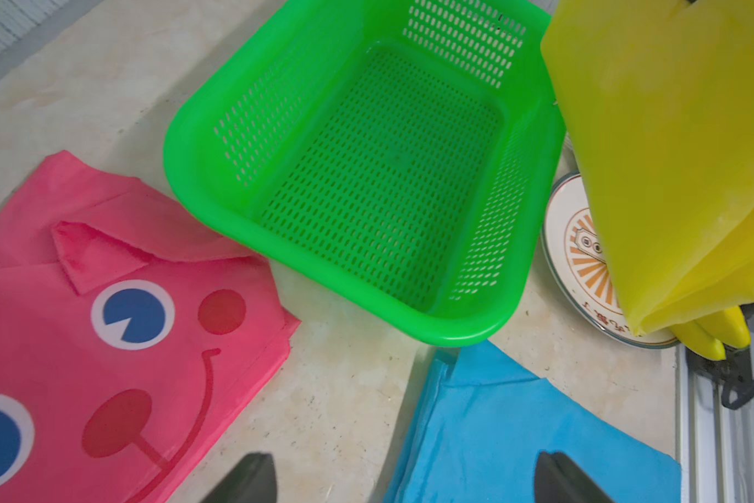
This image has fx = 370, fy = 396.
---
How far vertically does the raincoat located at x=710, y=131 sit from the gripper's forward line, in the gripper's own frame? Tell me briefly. Moving 2.2 inches up aligns it.
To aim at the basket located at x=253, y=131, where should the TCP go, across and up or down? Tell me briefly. Roughly 4.5 inches left and 1.2 inches up.
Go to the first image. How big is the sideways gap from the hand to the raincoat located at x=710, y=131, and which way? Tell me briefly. I'd say 6.2 inches right.
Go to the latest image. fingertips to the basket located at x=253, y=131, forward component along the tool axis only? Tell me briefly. Approximately 10.0 inches.
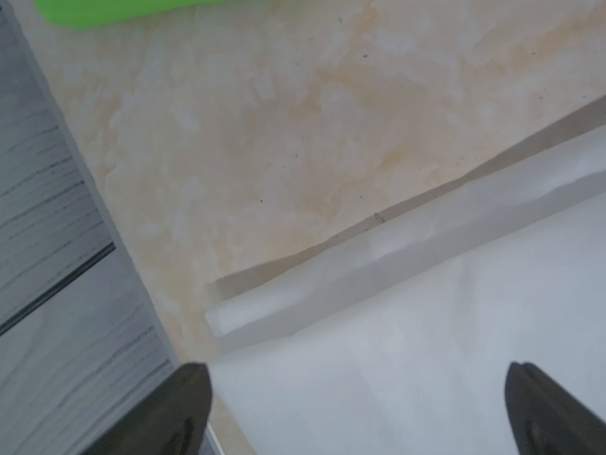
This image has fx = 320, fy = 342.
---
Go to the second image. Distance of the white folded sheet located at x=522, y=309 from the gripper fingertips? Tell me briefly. It's 4.1 inches.
